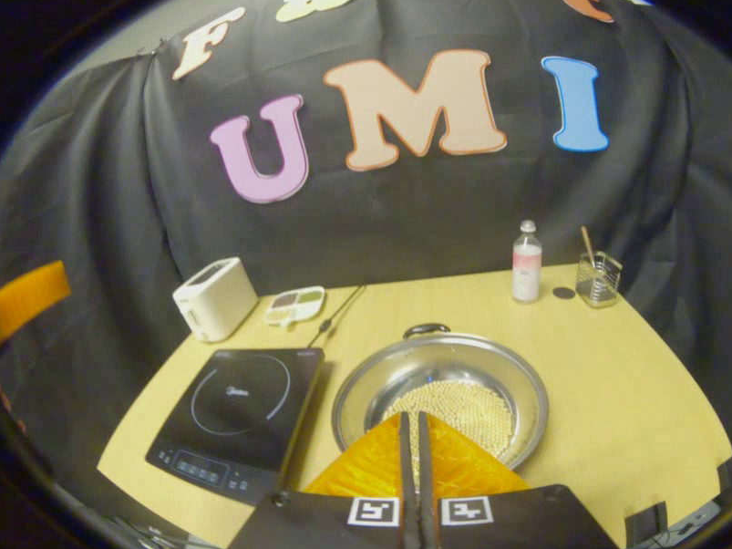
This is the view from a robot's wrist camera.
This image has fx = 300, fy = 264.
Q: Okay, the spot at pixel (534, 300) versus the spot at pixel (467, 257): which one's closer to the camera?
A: the spot at pixel (534, 300)
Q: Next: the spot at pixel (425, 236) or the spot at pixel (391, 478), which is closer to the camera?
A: the spot at pixel (391, 478)
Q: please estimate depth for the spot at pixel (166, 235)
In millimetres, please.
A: ~755 mm
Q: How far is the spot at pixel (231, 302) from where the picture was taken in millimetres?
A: ~751 mm
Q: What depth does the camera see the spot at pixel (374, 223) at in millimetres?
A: ~728 mm
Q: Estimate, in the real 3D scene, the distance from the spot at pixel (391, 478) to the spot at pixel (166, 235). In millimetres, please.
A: ~956 mm
